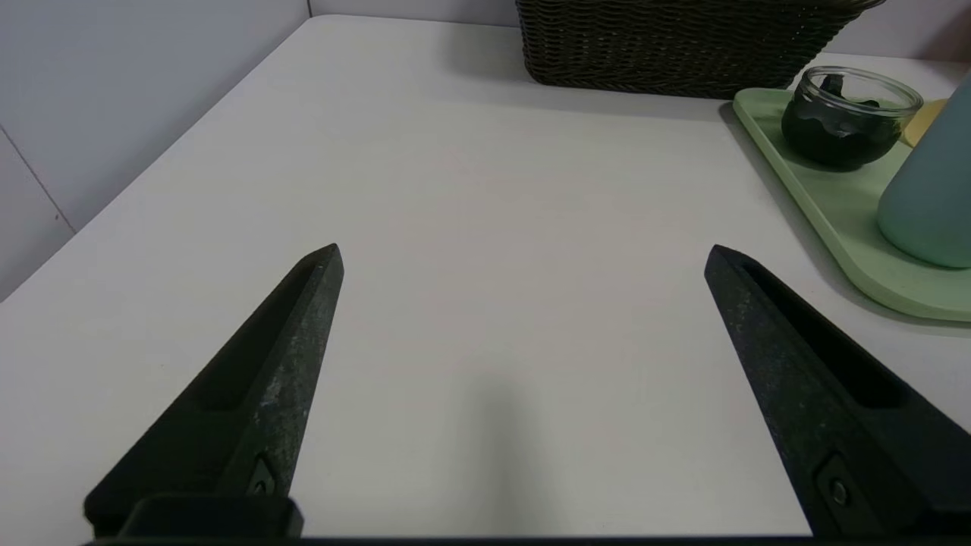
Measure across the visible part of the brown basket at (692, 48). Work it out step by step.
Physical span: about 23.9 cm
Opposite edges: (523, 49), (821, 49)
Span in the image = 821 - 523 = 298 px
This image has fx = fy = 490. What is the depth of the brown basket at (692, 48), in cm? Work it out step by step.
Depth = focal length * physical span / span in the image = 490 * 23.9 / 298 = 39.3 cm
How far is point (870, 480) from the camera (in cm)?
6.8
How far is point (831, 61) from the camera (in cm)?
53.1
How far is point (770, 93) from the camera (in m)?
0.423
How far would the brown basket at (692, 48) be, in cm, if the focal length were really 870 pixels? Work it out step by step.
Depth = focal length * physical span / span in the image = 870 * 23.9 / 298 = 69.8 cm
